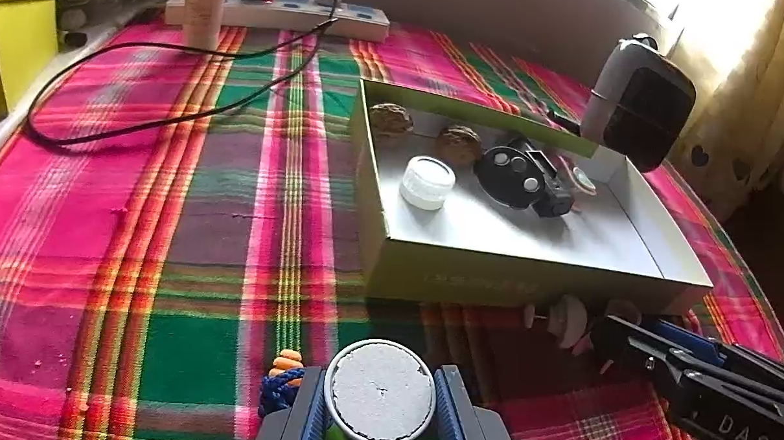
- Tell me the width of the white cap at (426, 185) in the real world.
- 1.0 inches
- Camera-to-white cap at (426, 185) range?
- 8.1 inches
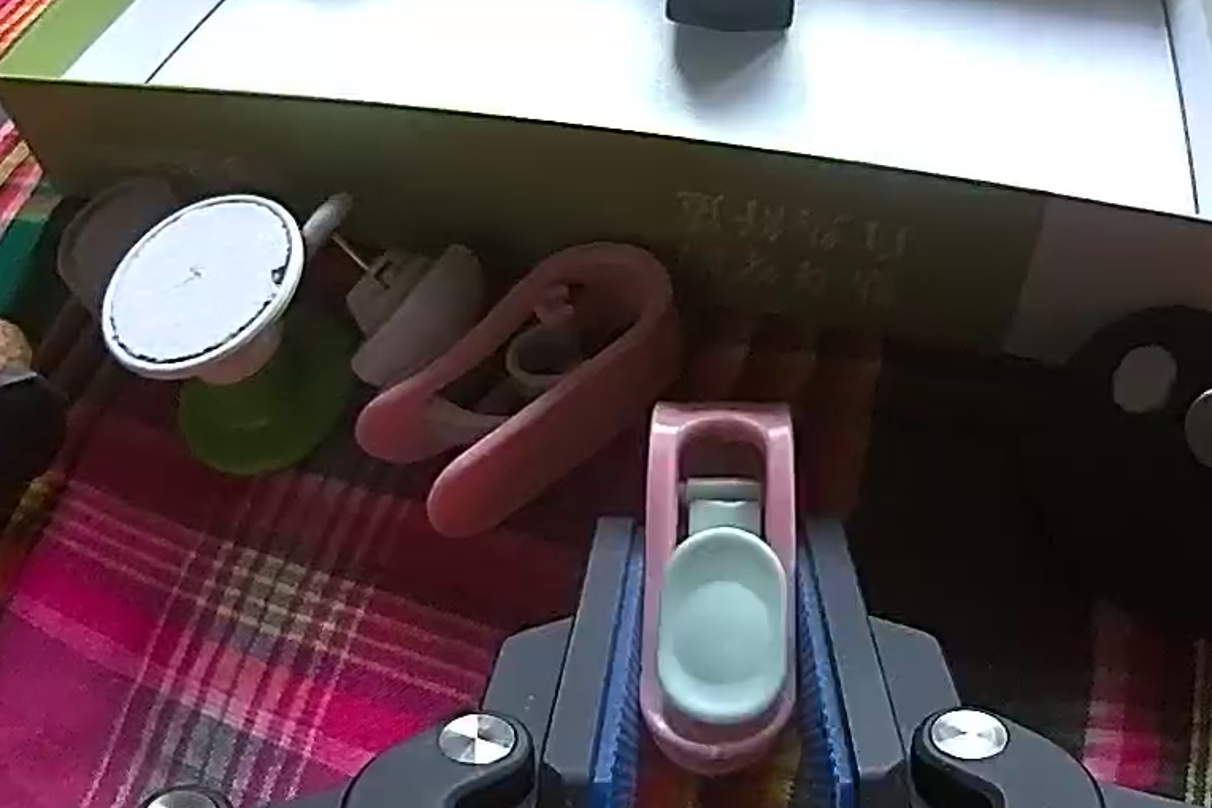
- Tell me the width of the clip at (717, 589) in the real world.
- 0.7 inches
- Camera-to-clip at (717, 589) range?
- 4.1 inches
